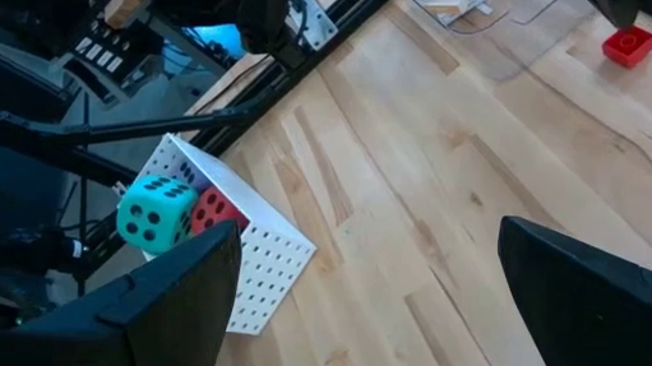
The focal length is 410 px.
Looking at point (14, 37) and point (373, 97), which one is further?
point (14, 37)

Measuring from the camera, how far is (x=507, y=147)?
17.78 inches

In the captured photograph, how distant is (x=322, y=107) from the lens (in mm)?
654

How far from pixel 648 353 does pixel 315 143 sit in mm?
580

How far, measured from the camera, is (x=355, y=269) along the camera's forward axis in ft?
1.668

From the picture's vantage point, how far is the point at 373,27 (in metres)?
0.654

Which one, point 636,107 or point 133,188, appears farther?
point 133,188

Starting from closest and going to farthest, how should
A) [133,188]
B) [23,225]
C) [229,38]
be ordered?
[133,188] < [229,38] < [23,225]

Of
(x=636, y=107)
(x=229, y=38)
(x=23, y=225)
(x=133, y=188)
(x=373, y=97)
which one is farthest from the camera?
(x=23, y=225)

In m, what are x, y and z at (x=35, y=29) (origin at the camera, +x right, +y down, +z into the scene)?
(-1.095, -0.577, 1.567)

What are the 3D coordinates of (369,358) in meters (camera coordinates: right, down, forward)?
(0.048, 0.192, 0.456)

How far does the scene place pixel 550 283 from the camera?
0.275 feet

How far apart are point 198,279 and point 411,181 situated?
0.446m

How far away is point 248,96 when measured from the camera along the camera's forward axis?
0.756m

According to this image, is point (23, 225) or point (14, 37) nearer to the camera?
point (14, 37)

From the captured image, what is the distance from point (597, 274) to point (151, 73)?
209.0 cm

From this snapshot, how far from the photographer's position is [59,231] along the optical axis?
0.846m

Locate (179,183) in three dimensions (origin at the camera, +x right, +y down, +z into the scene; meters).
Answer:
(-0.205, 0.000, 0.588)

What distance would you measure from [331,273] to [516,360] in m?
0.232

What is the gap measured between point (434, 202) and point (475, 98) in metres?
0.138

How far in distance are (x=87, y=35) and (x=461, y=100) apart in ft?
5.276

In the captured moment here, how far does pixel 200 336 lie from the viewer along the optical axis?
0.272 ft

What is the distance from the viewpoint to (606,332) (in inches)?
2.73
